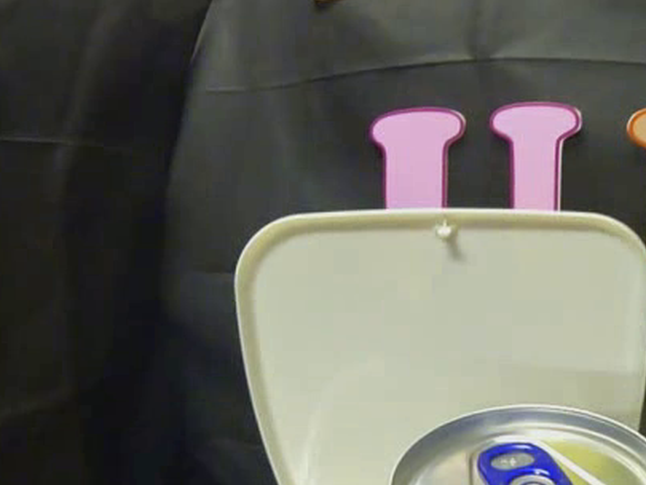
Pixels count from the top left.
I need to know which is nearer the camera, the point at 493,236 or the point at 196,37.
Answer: point at 493,236
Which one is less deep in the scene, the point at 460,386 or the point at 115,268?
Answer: point at 460,386
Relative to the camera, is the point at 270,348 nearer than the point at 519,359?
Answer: nope
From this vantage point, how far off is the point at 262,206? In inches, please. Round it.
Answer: 33
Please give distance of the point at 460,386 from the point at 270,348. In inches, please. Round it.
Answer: 4
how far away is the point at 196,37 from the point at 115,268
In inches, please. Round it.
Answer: 20
